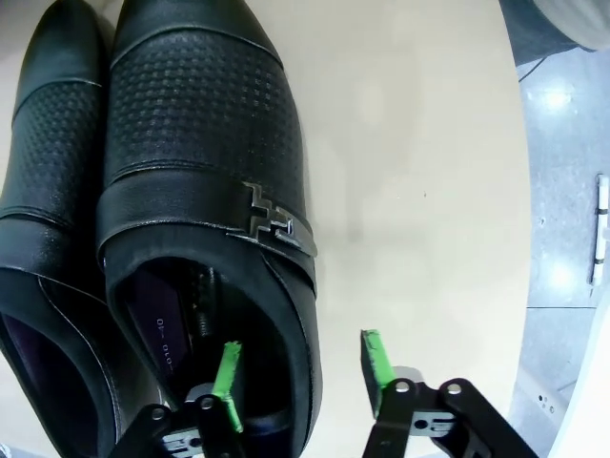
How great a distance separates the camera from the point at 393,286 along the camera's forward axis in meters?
0.206

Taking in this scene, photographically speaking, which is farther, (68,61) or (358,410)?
(358,410)

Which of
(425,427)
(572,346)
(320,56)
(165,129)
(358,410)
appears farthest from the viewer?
(572,346)

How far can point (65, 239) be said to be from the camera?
0.121m

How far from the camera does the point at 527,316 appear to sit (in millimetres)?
1211

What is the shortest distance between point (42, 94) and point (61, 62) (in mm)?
19

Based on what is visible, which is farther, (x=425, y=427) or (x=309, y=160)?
(x=309, y=160)

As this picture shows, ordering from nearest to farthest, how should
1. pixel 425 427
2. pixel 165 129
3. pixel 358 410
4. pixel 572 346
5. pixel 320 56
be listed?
pixel 425 427, pixel 165 129, pixel 320 56, pixel 358 410, pixel 572 346

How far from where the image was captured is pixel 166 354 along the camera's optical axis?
0.399 feet

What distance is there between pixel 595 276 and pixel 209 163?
5.628 feet

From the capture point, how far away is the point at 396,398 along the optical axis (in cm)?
9.0

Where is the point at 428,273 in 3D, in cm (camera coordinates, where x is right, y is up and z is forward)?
(7.7, -2.2, 20.5)

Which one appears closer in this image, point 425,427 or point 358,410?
point 425,427

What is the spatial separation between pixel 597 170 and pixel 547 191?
13.27 inches

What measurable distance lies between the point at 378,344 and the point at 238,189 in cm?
7.6

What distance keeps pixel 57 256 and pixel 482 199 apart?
229 mm

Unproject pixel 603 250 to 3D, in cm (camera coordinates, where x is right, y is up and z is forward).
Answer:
(132.8, -5.8, 111.5)

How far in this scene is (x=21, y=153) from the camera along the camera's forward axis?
12.3 cm

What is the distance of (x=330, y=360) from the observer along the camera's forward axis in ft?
0.710

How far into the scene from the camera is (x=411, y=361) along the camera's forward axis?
0.219m

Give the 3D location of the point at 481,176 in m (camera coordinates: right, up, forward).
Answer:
(0.110, 0.038, 0.192)

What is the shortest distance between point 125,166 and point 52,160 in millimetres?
50

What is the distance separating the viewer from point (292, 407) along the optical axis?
4.91 inches
